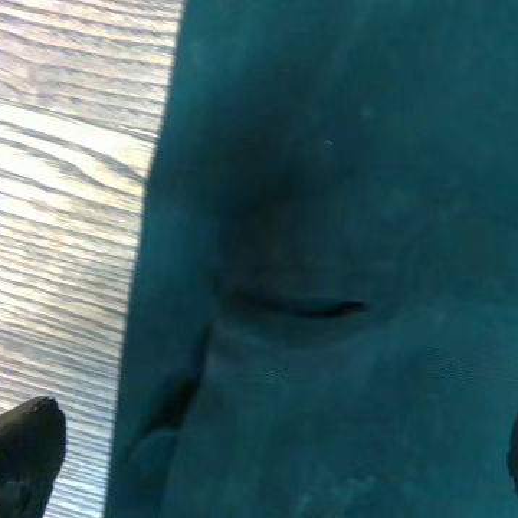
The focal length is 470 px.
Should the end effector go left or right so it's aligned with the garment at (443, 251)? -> Right.
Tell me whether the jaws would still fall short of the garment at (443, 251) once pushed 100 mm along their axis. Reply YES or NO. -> NO.
